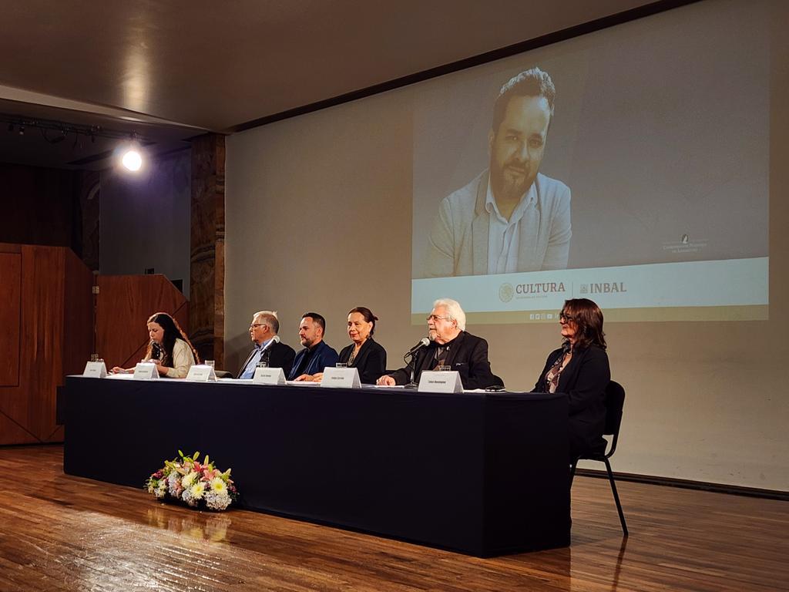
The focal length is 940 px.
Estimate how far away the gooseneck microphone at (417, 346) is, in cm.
459.4
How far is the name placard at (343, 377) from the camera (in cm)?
458.6
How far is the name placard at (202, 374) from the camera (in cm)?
549.6
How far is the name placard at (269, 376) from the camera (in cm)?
493.8
